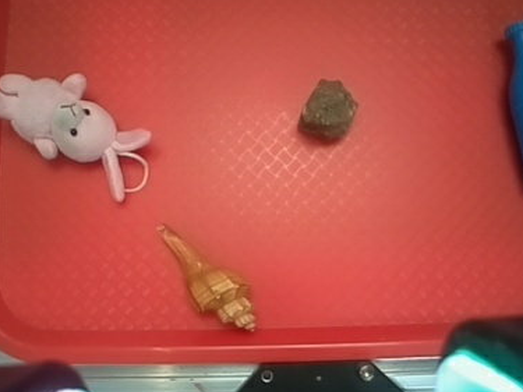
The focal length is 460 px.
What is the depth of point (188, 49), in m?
0.306
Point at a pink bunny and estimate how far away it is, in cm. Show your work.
Pixel: (45, 109)
Edges: (47, 158), (93, 103)
Apparent size = √((93 - 47)² + (158 - 103)²) = 72 px
Real size ≈ 4.4 cm
Distance from the camera = focal length · real size / apparent size = 460 · 4.4 / 72 = 28.1 cm
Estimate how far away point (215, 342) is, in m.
0.280
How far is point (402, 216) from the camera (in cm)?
29.8
